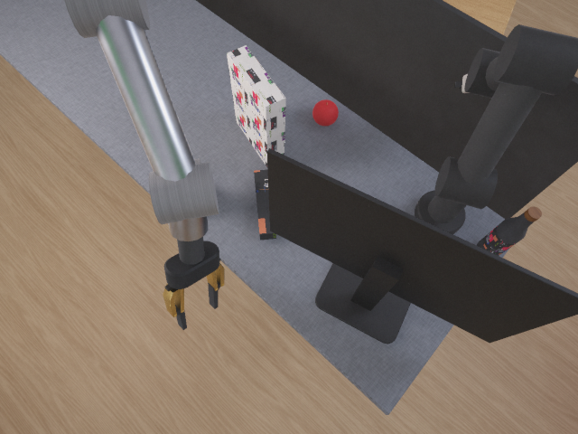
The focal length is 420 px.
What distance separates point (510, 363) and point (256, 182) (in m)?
1.505

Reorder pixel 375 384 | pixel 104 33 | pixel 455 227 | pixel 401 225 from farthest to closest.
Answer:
pixel 455 227 > pixel 375 384 > pixel 401 225 > pixel 104 33

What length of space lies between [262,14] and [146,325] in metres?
1.482

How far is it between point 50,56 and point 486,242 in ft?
4.827

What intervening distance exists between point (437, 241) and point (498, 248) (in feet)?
1.582

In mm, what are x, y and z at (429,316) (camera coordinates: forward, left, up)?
(1050, -355, -252)

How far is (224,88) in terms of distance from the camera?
4.421 feet

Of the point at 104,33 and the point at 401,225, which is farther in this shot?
the point at 401,225

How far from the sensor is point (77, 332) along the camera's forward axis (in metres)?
1.879

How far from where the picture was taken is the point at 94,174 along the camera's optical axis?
222.8 cm

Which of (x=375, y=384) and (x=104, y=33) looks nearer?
(x=104, y=33)

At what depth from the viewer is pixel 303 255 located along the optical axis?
3.644 ft

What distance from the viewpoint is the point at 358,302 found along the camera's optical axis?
1.033 m

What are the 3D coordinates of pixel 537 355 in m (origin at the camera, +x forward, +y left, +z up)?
(1.886, -1.130, -0.629)

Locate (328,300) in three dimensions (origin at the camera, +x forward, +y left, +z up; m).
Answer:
(1.051, -0.099, -0.211)

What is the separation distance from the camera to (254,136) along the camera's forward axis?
119.0 centimetres

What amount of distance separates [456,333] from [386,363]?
108.4 centimetres

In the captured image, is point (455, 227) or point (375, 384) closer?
point (375, 384)

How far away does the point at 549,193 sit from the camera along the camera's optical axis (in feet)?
7.376

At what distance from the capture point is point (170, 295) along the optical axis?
0.696 meters

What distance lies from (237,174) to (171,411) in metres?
1.142

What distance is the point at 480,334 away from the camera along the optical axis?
89.2cm

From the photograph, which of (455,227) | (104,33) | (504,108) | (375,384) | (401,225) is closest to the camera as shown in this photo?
(104,33)
